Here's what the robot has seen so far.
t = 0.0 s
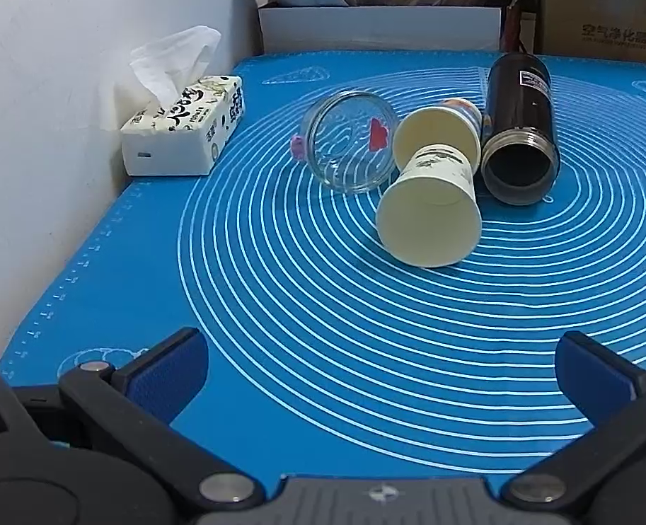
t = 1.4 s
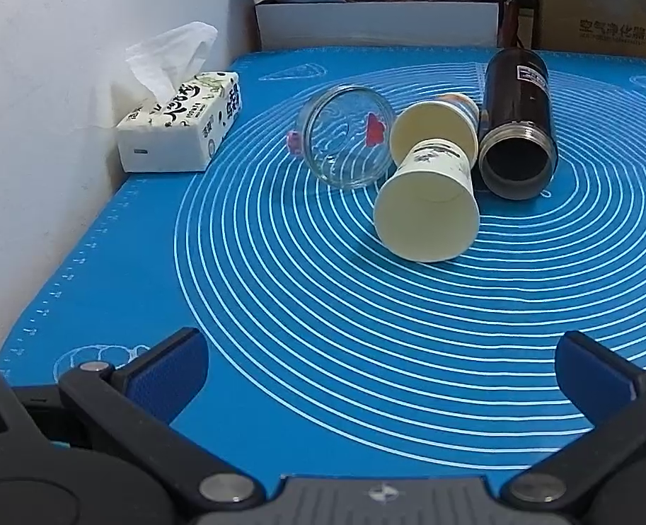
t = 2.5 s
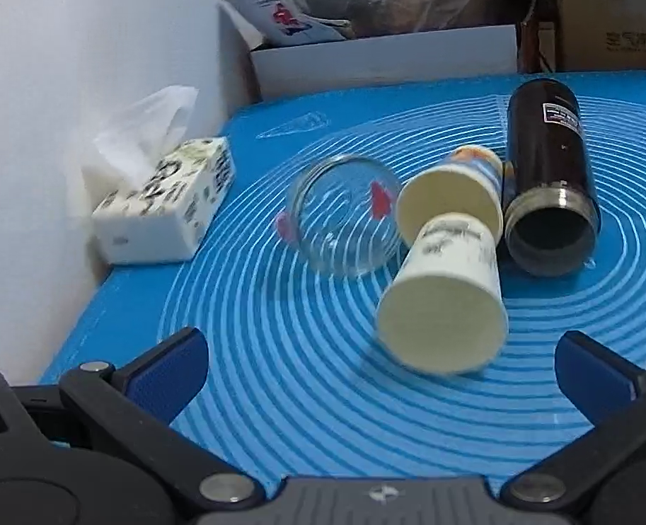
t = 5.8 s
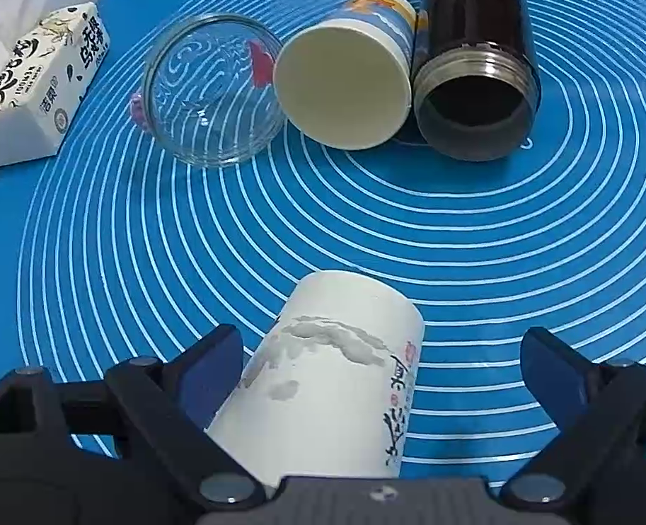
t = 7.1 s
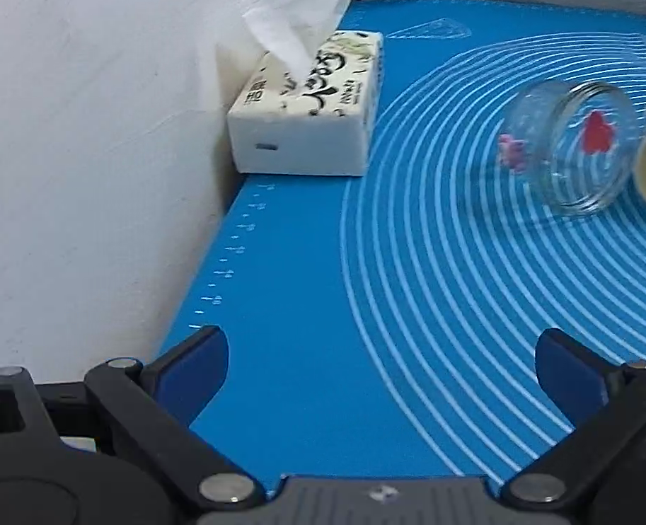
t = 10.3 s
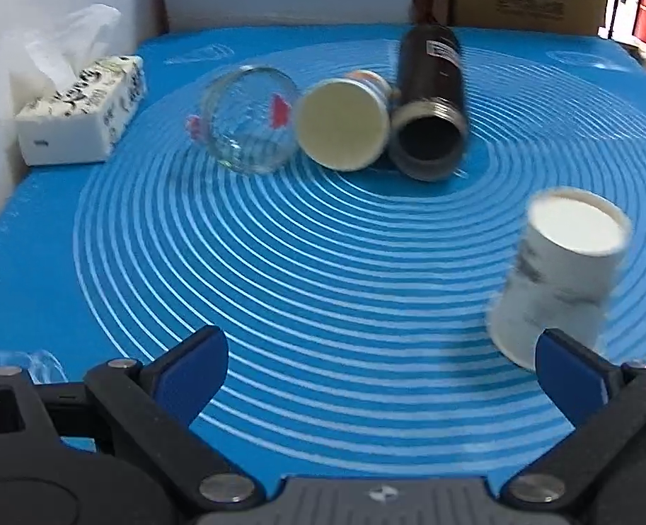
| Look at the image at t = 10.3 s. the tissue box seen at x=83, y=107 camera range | 41 centimetres. |
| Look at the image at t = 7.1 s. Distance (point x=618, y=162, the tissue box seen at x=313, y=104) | 20 centimetres. |
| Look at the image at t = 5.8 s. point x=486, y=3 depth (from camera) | 24 centimetres. |
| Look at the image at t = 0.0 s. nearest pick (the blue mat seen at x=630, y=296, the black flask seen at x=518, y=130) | The blue mat. |
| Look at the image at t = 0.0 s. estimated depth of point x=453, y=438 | 26 centimetres. |
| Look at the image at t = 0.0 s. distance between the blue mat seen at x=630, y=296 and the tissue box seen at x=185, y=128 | 39 centimetres. |
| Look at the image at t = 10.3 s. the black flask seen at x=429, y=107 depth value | 36 centimetres. |
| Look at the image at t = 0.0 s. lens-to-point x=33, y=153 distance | 38 centimetres. |
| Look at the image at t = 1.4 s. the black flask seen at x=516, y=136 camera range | 36 centimetres. |
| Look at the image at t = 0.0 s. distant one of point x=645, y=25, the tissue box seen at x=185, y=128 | Point x=645, y=25. |
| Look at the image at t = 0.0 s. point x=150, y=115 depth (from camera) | 48 centimetres. |
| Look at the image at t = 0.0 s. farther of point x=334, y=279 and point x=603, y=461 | Point x=334, y=279. |
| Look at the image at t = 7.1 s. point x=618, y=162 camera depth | 30 centimetres. |
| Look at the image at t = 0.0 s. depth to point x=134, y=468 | 7 centimetres. |
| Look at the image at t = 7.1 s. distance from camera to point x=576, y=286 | 27 centimetres. |
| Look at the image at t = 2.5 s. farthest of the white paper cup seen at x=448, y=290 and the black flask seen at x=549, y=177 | The black flask. |
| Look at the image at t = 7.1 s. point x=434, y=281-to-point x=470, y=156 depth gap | 7 centimetres. |
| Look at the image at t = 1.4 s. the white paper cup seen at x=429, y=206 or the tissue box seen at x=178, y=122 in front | The white paper cup. |
